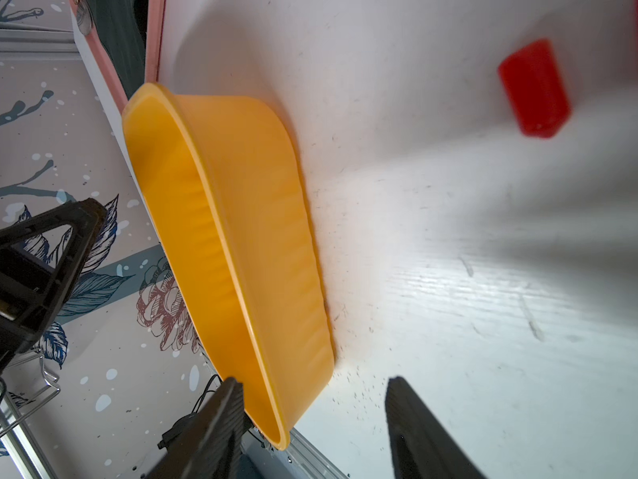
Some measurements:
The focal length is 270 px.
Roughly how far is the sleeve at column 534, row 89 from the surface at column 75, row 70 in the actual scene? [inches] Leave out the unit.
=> 33.5
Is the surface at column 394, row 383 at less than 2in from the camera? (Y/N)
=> N
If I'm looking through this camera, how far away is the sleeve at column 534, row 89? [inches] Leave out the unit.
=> 3.0
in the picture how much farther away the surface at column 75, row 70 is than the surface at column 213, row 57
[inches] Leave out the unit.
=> 15.2
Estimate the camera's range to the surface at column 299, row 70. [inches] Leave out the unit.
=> 5.6
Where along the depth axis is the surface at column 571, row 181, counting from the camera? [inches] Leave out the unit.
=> 3.3
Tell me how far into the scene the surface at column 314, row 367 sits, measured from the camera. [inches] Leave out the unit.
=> 7.4
